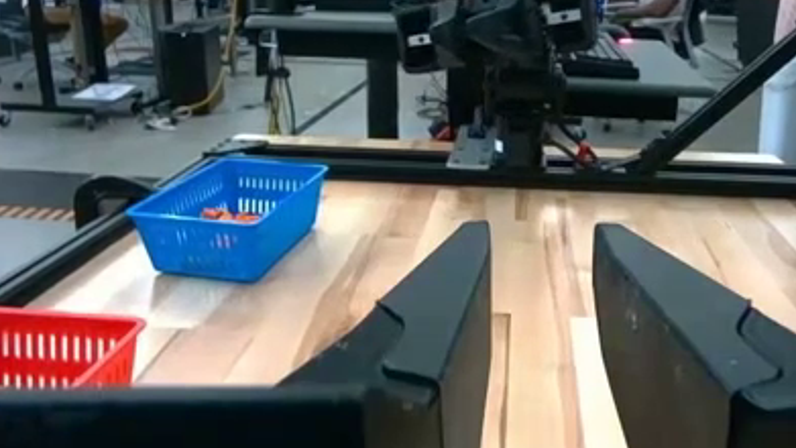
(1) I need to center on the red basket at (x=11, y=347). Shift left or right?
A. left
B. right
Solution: A
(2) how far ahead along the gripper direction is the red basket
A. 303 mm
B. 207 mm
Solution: B
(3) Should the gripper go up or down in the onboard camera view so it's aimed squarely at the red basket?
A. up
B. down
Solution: B
